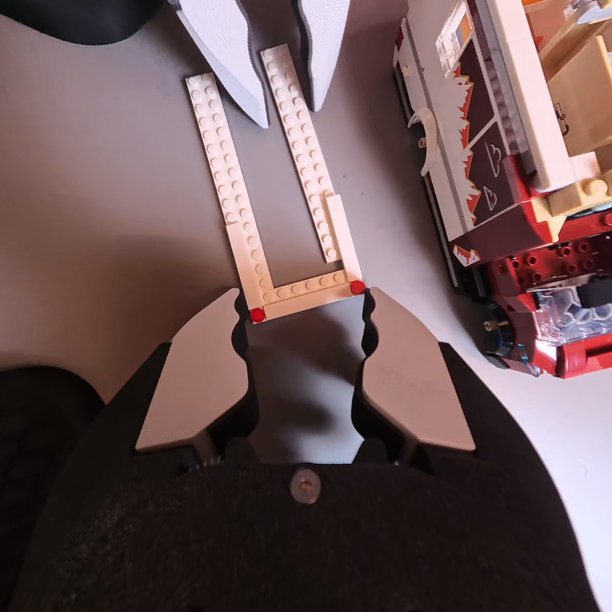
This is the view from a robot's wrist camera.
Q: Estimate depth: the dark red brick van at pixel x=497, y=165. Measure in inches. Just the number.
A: 3.8
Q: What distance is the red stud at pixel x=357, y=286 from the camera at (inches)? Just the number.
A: 5.6
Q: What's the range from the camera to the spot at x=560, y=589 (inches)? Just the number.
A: 1.6
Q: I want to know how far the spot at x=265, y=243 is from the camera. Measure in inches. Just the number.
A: 5.9
